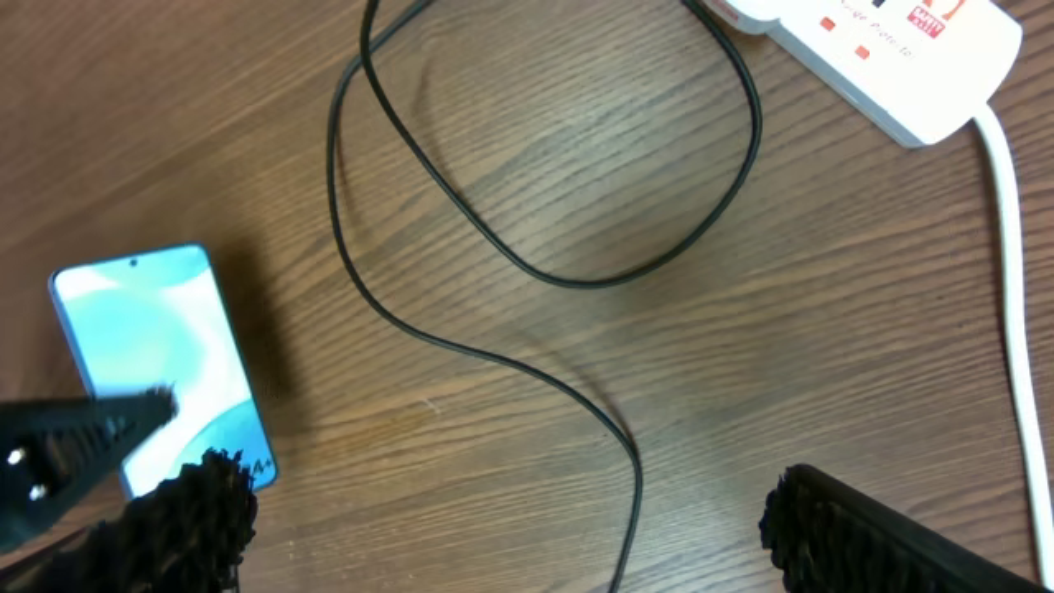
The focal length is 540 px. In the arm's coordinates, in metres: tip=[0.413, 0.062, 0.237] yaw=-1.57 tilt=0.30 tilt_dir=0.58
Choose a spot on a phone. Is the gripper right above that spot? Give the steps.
Phone: at (140, 310)
Going straight down, the gripper lands at: (590, 284)
Error right in the picture ≈ -0.254 m
Error up in the picture ≈ -0.014 m
Picture right, in the arm's axes = (cos(yaw), sin(yaw)) = (cos(-1.57), sin(-1.57)) = (0.001, -1.000)
Picture up, in the arm's axes = (-sin(yaw), cos(yaw)) = (1.000, 0.001)
Move = error right × picture right + error up × picture up = -0.254 × (0.001, -1.000) + (-0.014) × (1.000, 0.001) = (-0.014, 0.254) m
Target = tip + move = (0.413, 0.062) + (-0.014, 0.254) = (0.399, 0.316) m
Distance to move = √((-0.014)² + 0.254²) = 0.254 m
Lined up (within 0.02 m)? 0.254 ≥ 0.02, so no
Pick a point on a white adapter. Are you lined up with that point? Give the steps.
White adapter: at (916, 56)
Going straight down, the gripper lands at: (590, 284)
Error right in the picture ≈ 0.154 m
Error up in the picture ≈ 0.121 m
Picture right, in the arm's axes = (cos(yaw), sin(yaw)) = (cos(-1.57), sin(-1.57)) = (0.001, -1.000)
Picture up, in the arm's axes = (-sin(yaw), cos(yaw)) = (1.000, 0.001)
Move = error right × picture right + error up × picture up = 0.154 × (0.001, -1.000) + 0.121 × (1.000, 0.001) = (0.121, -0.154) m
Target = tip + move = (0.413, 0.062) + (0.121, -0.154) = (0.534, -0.092) m
Distance to move = √(0.121² + (-0.154)²) = 0.196 m
Lined up (within 0.02 m)? 0.196 ≥ 0.02, so no
